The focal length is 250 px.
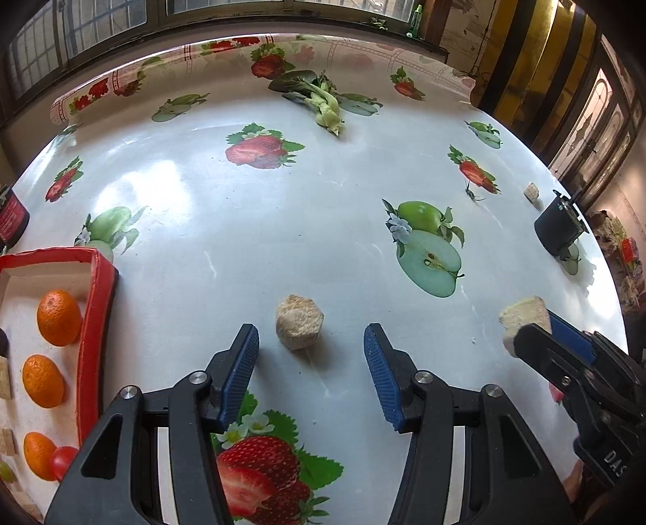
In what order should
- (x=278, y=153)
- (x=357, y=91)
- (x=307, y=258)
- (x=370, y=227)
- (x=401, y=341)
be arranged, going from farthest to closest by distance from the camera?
(x=357, y=91) > (x=278, y=153) > (x=370, y=227) > (x=307, y=258) > (x=401, y=341)

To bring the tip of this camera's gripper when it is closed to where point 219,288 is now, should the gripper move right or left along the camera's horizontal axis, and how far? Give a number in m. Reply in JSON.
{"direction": "left", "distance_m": 0.054}

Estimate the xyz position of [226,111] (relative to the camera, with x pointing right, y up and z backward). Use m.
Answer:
(-0.108, 0.197, -0.262)

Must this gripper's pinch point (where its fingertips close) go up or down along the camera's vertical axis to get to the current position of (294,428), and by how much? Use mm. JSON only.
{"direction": "down", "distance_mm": 48}

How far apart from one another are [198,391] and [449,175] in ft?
0.97

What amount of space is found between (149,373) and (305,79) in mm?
369

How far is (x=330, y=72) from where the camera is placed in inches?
13.54

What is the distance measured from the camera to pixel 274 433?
0.342 feet

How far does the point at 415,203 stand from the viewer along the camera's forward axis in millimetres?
201

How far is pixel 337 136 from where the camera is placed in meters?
0.24

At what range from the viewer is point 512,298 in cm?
16.1

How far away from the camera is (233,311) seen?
135mm

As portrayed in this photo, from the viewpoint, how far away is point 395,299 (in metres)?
0.15

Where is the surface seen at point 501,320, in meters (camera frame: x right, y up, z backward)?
(0.103, -0.030, -0.102)

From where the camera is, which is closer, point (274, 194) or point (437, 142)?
point (274, 194)

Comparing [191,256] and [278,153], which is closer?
[191,256]

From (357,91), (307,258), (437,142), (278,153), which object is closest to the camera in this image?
(307,258)

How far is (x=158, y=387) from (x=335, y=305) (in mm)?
114

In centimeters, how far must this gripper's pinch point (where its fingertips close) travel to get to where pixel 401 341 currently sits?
5.6

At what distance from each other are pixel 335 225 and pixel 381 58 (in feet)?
1.36

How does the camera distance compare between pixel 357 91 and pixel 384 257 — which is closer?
pixel 384 257

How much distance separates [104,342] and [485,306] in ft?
0.88

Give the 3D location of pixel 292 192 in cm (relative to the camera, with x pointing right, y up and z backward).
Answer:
(-1.4, 5.7, -18.9)

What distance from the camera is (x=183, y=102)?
0.921 feet

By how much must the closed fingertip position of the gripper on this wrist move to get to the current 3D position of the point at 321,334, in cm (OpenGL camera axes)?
(0.6, -0.4, -0.4)

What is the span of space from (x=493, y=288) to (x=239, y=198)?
21.7cm

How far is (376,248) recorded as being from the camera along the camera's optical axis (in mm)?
169
